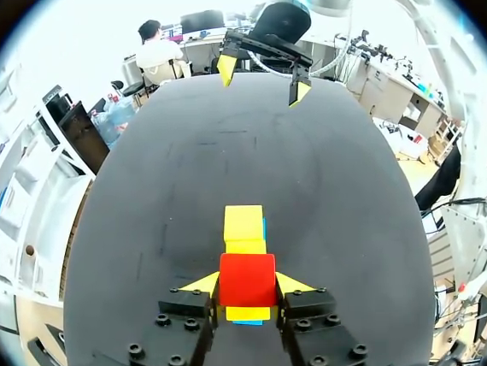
Question: How do the yellow cube near (243, 224) and the red cube near (247, 280) compare, which is closer to the camera?
Answer: The red cube.

Question: Width of the yellow cube near (243, 224) please.
Answer: About 1.2 in.

